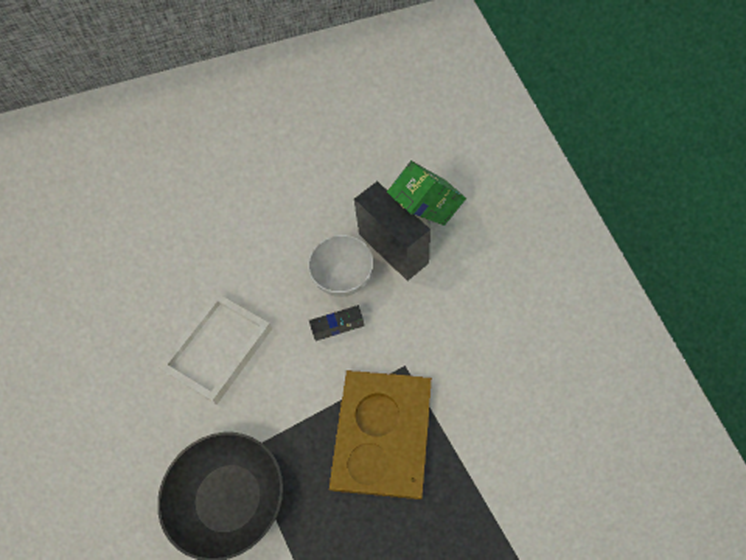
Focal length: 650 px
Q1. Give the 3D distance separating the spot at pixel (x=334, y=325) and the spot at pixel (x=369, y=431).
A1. 132 millimeters.

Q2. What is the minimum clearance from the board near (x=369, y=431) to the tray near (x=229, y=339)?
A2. 113 millimeters.

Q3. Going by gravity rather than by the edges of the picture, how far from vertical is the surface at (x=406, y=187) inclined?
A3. 58 degrees.

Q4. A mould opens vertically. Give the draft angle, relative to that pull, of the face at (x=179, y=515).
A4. 44 degrees.

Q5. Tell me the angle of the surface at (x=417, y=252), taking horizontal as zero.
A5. 90 degrees.

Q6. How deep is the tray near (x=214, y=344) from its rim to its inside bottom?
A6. 11 millimeters.

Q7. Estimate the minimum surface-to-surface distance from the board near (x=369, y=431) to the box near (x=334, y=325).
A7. 53 millimeters.

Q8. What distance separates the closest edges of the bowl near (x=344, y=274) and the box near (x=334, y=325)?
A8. 15 millimeters.

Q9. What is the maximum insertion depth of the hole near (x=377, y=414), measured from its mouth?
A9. 13 millimeters.

